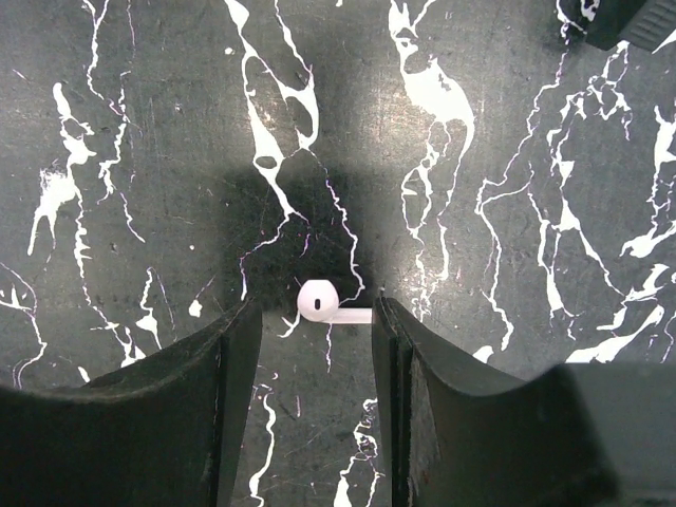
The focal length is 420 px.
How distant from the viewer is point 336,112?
0.471 ft

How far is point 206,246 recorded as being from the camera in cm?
15.8

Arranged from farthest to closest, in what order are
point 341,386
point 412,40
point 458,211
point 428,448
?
point 341,386
point 458,211
point 412,40
point 428,448

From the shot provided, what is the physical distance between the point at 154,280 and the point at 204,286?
0.76 inches

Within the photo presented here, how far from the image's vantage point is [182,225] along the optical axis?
15.5 centimetres

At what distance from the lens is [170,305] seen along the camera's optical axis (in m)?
0.17

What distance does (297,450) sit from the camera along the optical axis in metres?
0.19

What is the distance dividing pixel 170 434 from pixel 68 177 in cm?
12.4

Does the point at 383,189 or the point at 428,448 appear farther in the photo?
the point at 383,189

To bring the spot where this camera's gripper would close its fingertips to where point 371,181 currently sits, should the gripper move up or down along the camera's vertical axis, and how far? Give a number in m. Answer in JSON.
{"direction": "up", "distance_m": 0.045}

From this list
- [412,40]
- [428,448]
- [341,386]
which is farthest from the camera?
[341,386]

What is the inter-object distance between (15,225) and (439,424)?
0.550 ft

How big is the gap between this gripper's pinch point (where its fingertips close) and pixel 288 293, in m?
0.02

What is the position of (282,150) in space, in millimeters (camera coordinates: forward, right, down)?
(147, -20, -38)

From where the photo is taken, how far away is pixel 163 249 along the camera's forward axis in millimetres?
158

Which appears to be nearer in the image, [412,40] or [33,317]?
[412,40]

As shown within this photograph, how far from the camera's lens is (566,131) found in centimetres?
14.8

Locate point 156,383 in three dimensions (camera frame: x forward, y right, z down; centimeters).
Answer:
(6.8, -3.0, 2.1)

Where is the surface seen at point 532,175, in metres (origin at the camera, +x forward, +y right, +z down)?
(0.153, 0.072, -0.030)

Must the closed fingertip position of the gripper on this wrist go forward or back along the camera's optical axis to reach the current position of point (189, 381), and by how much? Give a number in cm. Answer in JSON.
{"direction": "back", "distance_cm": 7.6}

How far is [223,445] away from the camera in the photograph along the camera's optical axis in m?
0.10

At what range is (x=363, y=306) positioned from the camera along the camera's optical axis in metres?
0.17

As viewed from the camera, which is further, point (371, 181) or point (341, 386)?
point (341, 386)

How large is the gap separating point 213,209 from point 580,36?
0.460 feet

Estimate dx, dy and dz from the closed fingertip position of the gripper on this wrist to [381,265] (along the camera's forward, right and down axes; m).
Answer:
(0.014, 0.025, -0.014)

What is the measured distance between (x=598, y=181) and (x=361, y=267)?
9.5 cm
